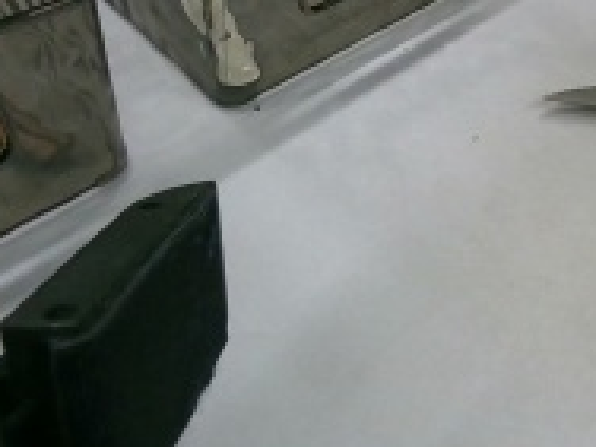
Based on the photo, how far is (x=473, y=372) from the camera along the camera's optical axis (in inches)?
8.27

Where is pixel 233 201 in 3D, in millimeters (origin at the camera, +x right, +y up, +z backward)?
(-21, 8, -245)

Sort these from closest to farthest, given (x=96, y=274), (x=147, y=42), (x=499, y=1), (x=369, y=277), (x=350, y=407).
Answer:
(x=96, y=274) < (x=350, y=407) < (x=369, y=277) < (x=147, y=42) < (x=499, y=1)

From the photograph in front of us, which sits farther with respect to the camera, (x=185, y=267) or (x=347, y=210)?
(x=347, y=210)

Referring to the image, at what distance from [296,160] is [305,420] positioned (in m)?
0.096

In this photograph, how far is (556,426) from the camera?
20.1cm

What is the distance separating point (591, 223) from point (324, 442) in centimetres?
12.5

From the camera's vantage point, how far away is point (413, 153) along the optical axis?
0.851 ft

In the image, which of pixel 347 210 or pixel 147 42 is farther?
pixel 147 42

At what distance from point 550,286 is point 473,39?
0.127m

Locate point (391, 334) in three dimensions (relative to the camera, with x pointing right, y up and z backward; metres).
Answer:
(0.030, -0.035, -0.217)

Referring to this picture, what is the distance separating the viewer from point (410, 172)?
0.834ft

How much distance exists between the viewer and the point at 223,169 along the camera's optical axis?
253mm

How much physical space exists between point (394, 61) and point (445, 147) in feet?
0.164

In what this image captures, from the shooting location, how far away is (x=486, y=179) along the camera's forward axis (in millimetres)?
254

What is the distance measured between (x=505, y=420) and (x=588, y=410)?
27 millimetres

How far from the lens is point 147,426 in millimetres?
81

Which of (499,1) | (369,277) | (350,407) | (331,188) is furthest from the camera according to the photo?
(499,1)

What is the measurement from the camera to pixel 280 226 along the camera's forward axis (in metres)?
0.240

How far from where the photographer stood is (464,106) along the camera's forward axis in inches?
10.82

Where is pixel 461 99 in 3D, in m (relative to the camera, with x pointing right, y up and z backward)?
(0.068, 0.051, -0.276)

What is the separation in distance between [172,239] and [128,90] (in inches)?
7.92

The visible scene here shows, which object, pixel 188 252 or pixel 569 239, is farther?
pixel 569 239
